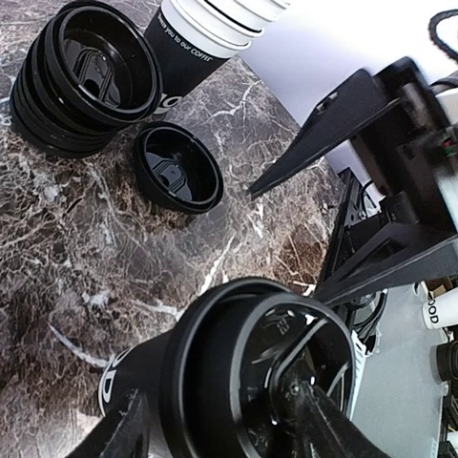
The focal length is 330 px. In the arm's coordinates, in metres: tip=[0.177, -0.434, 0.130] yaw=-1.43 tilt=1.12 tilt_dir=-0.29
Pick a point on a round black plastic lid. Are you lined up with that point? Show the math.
Round black plastic lid: at (179, 176)
Where the gripper would land if it went straight down: (223, 403)
Offset right in the picture ≈ 0.045 m (measured in the arm's xy plane; from this camera angle, the point appears left of the landing spot)
Offset up in the picture ≈ 0.183 m
Picture right, in the arm's axes = (cos(yaw), sin(yaw)) = (cos(-1.43), sin(-1.43)) = (0.140, -0.990)
Picture up, in the arm's axes = (-sin(yaw), cos(yaw)) = (0.990, 0.140)
Move = offset right × picture right + offset up × picture up = 0.045 × (0.140, -0.990) + 0.183 × (0.990, 0.140) = (0.187, -0.019) m
Goal = tip + move = (0.177, -0.434) + (0.187, -0.019) = (0.364, -0.453) m
Length of the move = √(0.187² + (-0.019)²) = 0.188 m
Lined up (within 0.02 m)? 0.188 ≥ 0.02, so no
